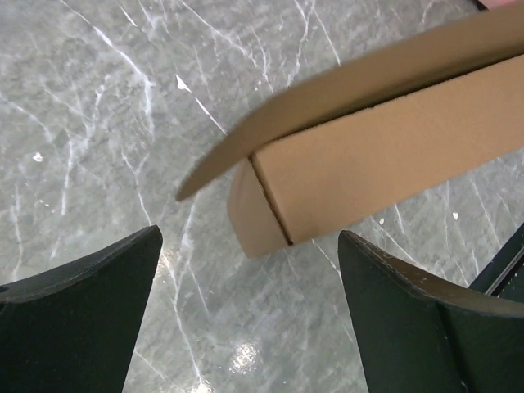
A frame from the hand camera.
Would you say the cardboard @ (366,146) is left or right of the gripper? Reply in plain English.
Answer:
With respect to the fingers, the cardboard @ (366,146) is located on the right.
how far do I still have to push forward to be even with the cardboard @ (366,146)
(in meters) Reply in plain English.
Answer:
The cardboard @ (366,146) lies ahead of the gripper tips, along the gripper axis, by 0.069 m.
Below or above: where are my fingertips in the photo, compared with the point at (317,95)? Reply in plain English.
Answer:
The fingertips appear below the point at (317,95) in the photo.
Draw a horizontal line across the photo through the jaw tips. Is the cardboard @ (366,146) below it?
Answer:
No.
